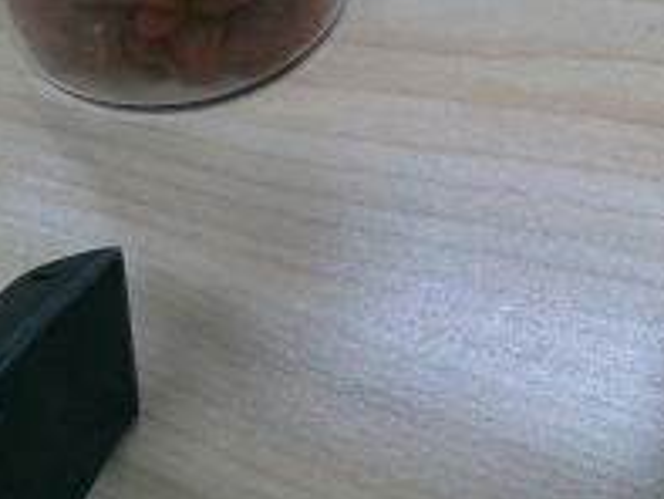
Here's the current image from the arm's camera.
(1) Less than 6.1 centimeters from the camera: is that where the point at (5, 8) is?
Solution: Nope
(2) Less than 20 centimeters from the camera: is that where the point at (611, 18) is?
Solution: Yep
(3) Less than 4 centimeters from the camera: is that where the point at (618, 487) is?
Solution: Nope
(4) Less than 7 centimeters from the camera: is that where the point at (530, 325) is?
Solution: Nope
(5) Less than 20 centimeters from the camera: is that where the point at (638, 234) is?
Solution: Yep
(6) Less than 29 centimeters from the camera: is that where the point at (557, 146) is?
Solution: Yep
